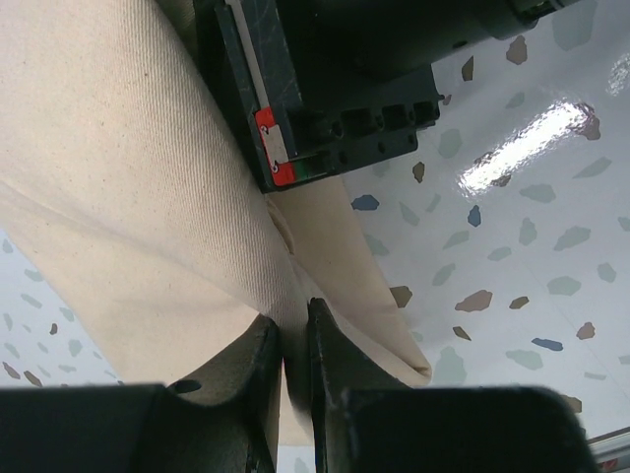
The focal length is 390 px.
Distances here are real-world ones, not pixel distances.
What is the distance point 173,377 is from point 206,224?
0.170 metres

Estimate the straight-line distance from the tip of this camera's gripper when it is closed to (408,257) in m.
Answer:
0.086

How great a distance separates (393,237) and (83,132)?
0.149m

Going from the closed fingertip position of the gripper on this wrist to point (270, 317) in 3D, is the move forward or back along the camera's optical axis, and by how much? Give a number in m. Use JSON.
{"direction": "back", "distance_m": 0.029}

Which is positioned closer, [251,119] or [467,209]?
[251,119]

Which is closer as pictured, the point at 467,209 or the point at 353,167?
the point at 353,167

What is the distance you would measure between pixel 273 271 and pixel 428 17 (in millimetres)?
80

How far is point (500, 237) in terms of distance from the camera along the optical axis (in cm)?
19.6

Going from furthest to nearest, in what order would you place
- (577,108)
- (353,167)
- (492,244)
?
(492,244), (577,108), (353,167)

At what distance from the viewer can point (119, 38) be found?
117 mm

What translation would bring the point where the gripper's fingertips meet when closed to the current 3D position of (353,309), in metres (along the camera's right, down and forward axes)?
(0.027, 0.017, 0.076)

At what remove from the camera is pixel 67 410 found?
0.032 m

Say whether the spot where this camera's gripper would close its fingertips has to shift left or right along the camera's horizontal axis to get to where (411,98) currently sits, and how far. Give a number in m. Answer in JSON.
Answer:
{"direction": "right", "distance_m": 0.037}

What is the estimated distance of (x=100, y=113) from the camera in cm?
12.8

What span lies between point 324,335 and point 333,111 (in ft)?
0.190

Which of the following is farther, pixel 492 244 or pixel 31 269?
pixel 31 269

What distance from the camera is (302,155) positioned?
0.311 ft

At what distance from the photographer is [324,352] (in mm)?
93

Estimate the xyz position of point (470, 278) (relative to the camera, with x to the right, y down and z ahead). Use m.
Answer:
(0.081, 0.021, 0.208)

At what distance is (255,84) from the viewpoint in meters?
0.096

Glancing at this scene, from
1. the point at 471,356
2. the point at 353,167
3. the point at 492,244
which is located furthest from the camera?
the point at 471,356

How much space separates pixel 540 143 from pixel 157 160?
0.163 metres

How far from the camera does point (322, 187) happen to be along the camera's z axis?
0.199 metres

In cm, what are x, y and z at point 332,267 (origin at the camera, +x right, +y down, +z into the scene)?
(0.6, 1.5, 21.4)

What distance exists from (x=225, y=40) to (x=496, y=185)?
0.473 ft

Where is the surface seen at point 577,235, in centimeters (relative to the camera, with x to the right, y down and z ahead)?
(12.6, -0.2, 18.6)

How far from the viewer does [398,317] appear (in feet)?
0.739
